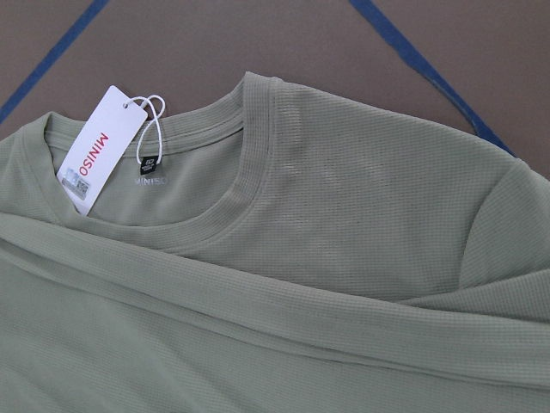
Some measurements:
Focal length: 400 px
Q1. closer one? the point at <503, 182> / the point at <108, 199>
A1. the point at <503, 182>

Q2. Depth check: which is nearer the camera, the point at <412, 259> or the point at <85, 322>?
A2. the point at <412, 259>

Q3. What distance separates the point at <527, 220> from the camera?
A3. 0.230 metres

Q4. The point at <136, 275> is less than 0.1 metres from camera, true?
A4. nope

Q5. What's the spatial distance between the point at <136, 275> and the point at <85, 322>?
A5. 0.059 metres

